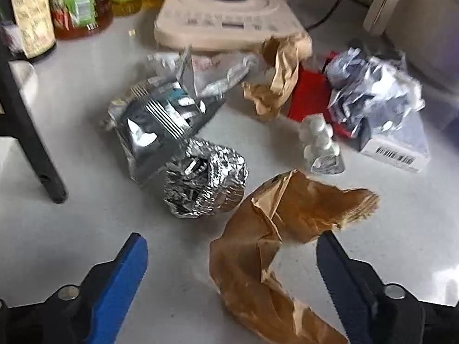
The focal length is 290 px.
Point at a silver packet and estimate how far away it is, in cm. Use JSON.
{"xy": [205, 180], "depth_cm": 14.5}
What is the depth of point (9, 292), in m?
0.12
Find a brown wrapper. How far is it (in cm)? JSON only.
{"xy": [283, 54], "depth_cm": 20.8}
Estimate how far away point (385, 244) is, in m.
0.17
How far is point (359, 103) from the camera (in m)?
0.20
